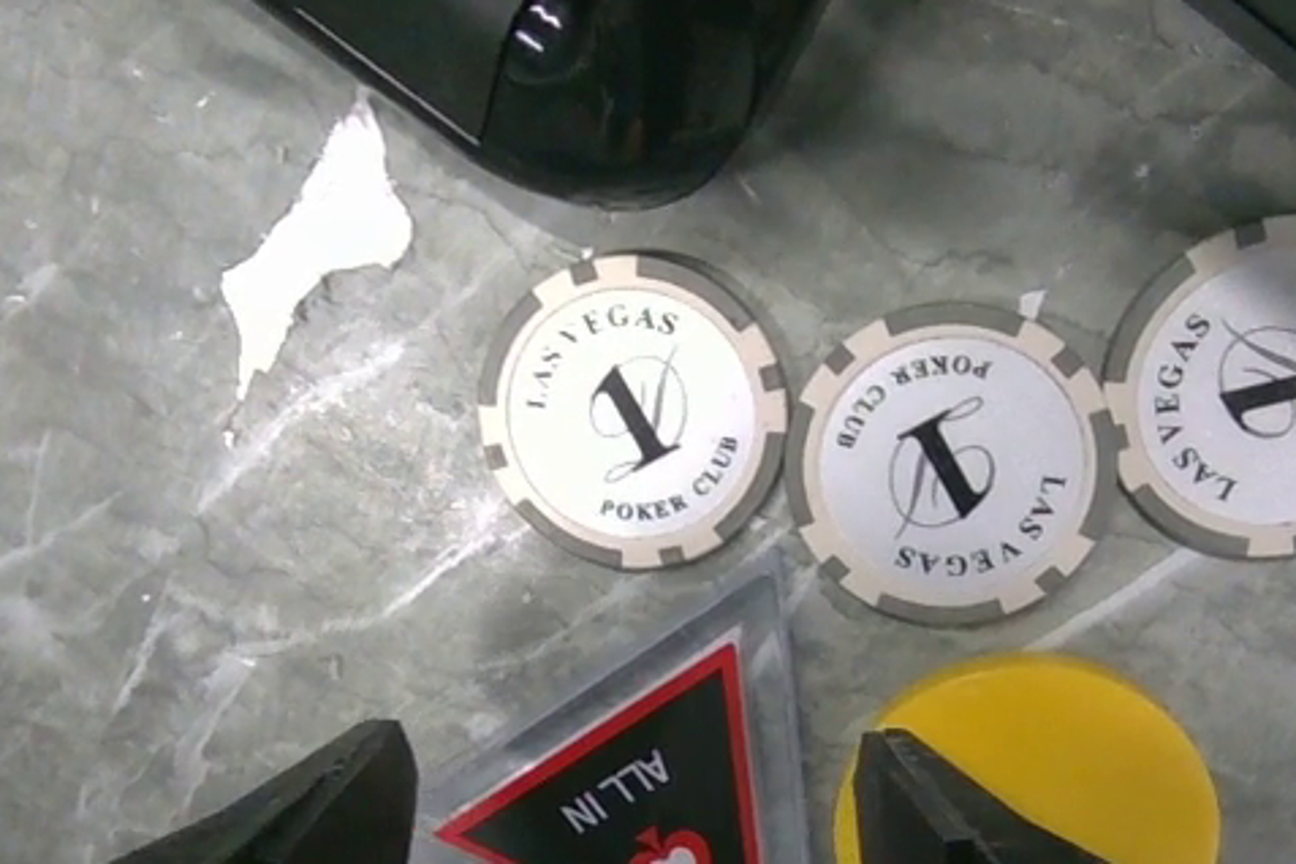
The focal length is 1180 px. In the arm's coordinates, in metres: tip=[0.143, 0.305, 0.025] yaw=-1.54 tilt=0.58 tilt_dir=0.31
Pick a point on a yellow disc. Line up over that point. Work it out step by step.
Yellow disc: at (1060, 737)
Where the gripper would land: (655, 713)
Gap right in the image ≈ 0.053 m
Gap up in the image ≈ 0.002 m
Image right, in the arm's axes = (cos(yaw), sin(yaw)) = (cos(-1.54), sin(-1.54)) = (0.031, -1.000)
Image up, in the arm's axes = (-sin(yaw), cos(yaw)) = (1.000, 0.031)
Move = gap right × image right + gap up × image up = 0.053 × (0.031, -1.000) + 0.002 × (1.000, 0.031) = (0.004, -0.053) m
Target = tip + move = (0.143, 0.305) + (0.004, -0.053) = (0.147, 0.252) m
Length of the move = √(0.004² + (-0.053)²) = 0.053 m
Lined up before the move (within 0.02 m)? 0.053 ≥ 0.02, so no
